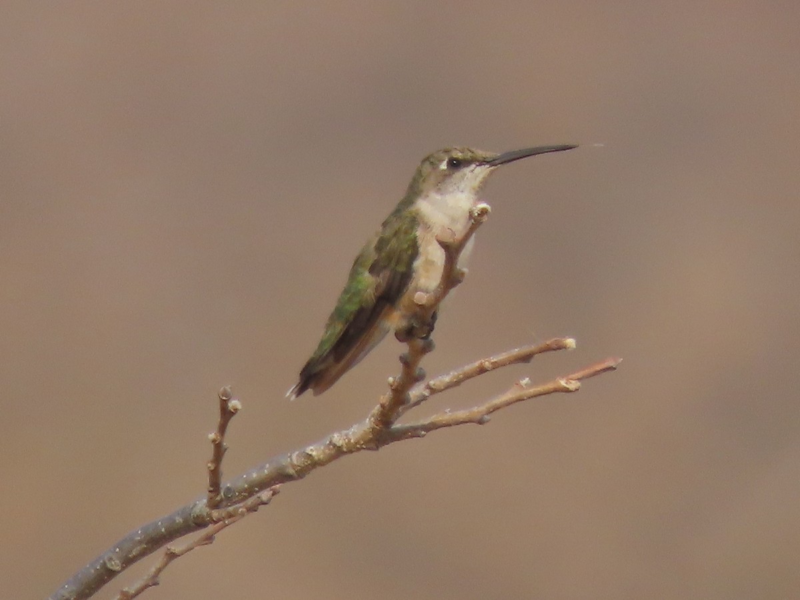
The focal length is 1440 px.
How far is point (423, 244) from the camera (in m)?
0.277
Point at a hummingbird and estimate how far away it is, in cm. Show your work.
Location: (404, 261)
Edge pixels: (293, 399), (483, 151)
Size in pixels = √((483 - 293)² + (399 - 151)²) = 312 px
Physical size ≈ 6.1 cm
Distance from the camera = focal length × physical size / size in pixels = 1440 × 6.1 / 312 = 28.2 cm
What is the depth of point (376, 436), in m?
0.232
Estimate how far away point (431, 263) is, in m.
0.274
